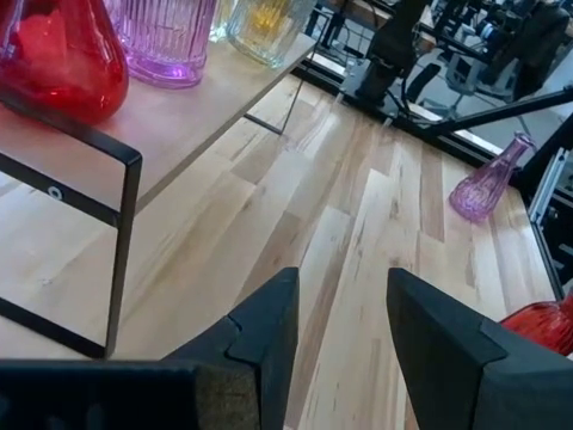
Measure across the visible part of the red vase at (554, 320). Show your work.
True size ≈ 5.5 cm
Opposite edges: (545, 302), (570, 352)
Size in the image = √((570 - 545)² + (352 - 302)²) = 56 px
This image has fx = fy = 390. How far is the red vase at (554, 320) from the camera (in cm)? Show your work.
Distance from the camera = focal length · true size / size in the image = 390 · 5.5 / 56 = 38.3 cm
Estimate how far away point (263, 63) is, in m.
0.38
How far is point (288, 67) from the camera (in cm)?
40.5
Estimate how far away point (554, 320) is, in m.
0.39
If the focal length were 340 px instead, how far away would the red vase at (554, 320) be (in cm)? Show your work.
Distance from the camera = focal length · true size / size in the image = 340 · 5.5 / 56 = 33.4 cm
